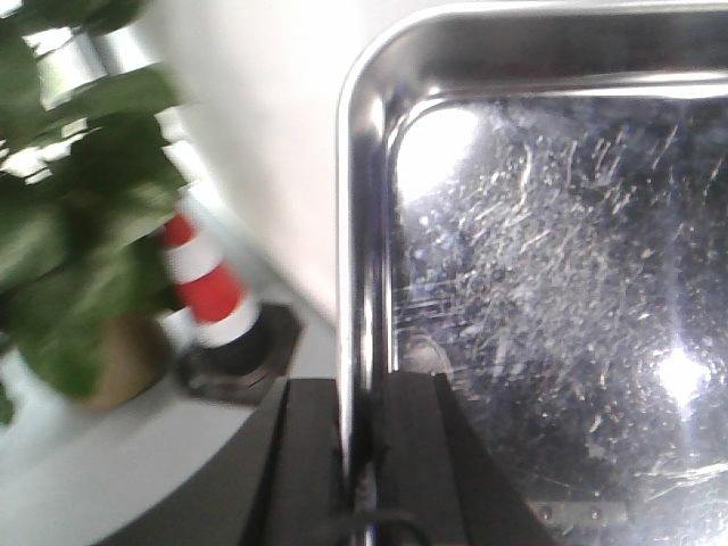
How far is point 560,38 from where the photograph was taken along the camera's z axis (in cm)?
14.8

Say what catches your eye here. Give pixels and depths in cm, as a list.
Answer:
- shiny scratched silver tray [546,286]: 15.2 cm

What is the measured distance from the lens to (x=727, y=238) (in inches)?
5.91

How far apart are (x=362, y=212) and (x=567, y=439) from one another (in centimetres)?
7.8

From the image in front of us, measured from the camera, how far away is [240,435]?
0.092 m

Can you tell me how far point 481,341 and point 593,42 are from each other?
8.5cm

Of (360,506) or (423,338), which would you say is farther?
(423,338)

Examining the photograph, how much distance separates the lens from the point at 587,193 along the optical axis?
155 millimetres

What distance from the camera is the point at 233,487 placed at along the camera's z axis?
76 millimetres

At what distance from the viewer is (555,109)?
16.1cm

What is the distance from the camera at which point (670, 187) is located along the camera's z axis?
15.5 centimetres

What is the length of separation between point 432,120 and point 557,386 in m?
0.080

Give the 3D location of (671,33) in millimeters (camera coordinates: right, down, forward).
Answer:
(83, -56, 147)

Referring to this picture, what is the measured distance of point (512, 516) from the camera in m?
0.070

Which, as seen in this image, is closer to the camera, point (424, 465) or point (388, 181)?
point (424, 465)

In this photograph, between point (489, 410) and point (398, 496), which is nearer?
point (398, 496)

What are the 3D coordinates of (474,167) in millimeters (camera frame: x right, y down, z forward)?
(34, -22, 157)

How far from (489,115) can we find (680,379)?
0.283ft
